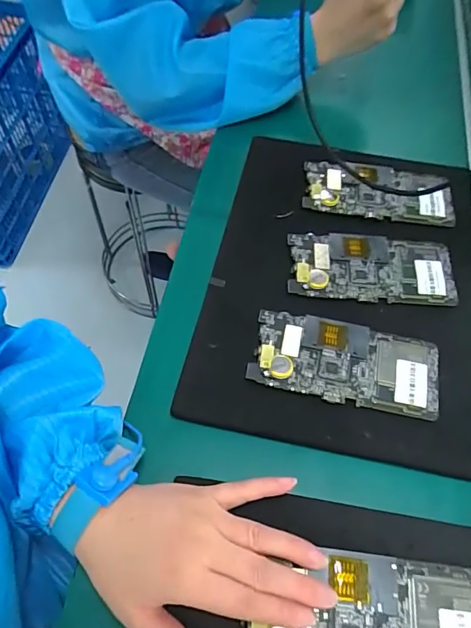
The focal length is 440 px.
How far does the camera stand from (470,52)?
0.607 metres

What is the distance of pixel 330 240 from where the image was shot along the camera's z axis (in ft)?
1.393

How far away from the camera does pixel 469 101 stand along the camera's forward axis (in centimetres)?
61.0

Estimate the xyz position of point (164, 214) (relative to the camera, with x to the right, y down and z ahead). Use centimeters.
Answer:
(-20.8, -28.1, 133.4)

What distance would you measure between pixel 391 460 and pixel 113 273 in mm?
1120

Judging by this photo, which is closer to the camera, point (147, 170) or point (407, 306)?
point (407, 306)

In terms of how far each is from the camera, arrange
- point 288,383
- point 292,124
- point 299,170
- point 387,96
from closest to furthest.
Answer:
1. point 288,383
2. point 299,170
3. point 292,124
4. point 387,96

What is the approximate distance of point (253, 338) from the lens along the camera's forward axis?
1.221 feet

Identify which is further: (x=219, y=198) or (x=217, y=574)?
(x=219, y=198)

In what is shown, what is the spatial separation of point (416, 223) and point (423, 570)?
0.319 meters

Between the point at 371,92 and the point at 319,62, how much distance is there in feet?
0.329

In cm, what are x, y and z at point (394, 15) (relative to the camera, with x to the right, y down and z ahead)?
(17.2, -31.4, 50.4)

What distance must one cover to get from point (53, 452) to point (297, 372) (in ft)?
0.620

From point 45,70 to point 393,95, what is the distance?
525mm

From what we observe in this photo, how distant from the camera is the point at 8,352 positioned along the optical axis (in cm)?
32.9

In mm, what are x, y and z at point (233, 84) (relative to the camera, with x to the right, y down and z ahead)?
(-1, -256, 532)

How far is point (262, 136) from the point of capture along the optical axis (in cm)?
54.0

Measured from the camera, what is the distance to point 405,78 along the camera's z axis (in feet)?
2.027

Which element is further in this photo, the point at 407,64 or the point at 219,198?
the point at 407,64

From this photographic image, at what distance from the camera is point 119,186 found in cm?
91.2

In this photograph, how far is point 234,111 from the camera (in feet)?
1.791

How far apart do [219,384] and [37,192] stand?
1405 mm

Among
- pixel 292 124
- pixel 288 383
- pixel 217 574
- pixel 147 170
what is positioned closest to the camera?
pixel 217 574
